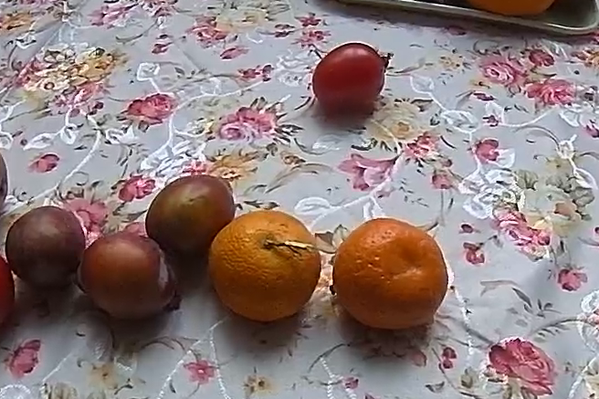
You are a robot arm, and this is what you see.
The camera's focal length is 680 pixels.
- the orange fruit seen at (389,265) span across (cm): 4.3
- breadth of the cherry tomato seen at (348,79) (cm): 3.4
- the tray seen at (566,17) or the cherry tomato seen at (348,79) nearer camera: cherry tomato
